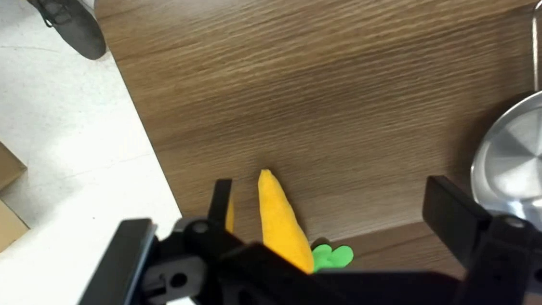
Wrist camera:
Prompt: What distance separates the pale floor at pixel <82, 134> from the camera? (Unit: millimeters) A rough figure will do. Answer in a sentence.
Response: The z-distance from the camera to the pale floor at pixel <82, 134> is 1075 millimeters.

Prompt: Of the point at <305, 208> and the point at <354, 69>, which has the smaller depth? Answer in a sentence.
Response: The point at <305, 208> and the point at <354, 69> differ in depth, and the closer of them is the point at <354, 69>.

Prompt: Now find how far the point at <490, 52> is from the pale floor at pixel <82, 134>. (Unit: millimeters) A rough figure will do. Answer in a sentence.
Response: Measured in 3D, the distance from the pale floor at pixel <82, 134> to the point at <490, 52> is 1091 millimeters.

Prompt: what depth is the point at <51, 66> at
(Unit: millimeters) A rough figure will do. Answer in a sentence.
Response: From the lens, the point at <51, 66> is about 1001 millimeters away.

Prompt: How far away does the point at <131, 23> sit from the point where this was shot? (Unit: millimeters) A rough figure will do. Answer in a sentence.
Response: Relative to the camera, the point at <131, 23> sits at a depth of 284 millimeters.

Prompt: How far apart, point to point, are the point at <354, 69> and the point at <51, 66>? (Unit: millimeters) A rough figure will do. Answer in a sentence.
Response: Going straight from the point at <354, 69> to the point at <51, 66> covers 1006 millimeters.

